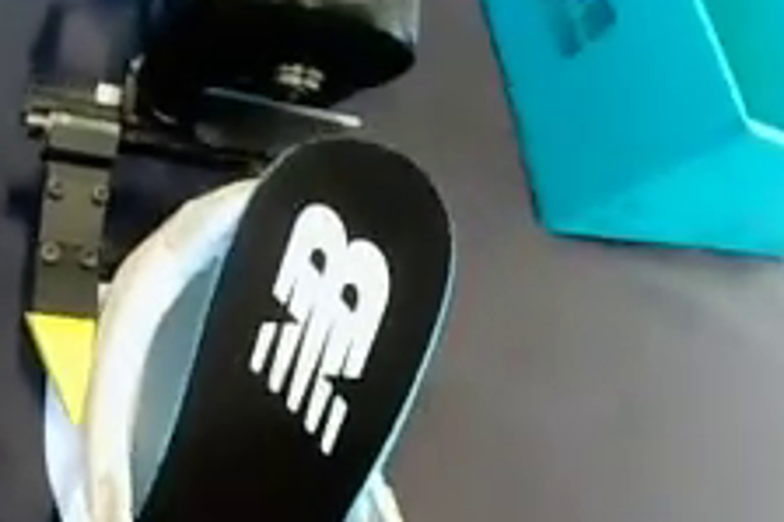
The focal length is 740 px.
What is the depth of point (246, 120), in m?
0.23
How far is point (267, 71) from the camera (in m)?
0.21
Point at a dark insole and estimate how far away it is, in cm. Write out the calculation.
Position in the image: (323, 317)
Edges: (177, 423), (369, 477)
Apparent size = √((369 − 177)² + (477 − 423)²) = 199 px
Real size ≈ 5.2 cm
Distance from the camera = focal length × real size / apparent size = 740 × 5.2 / 199 = 19.3 cm
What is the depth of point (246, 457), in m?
0.18
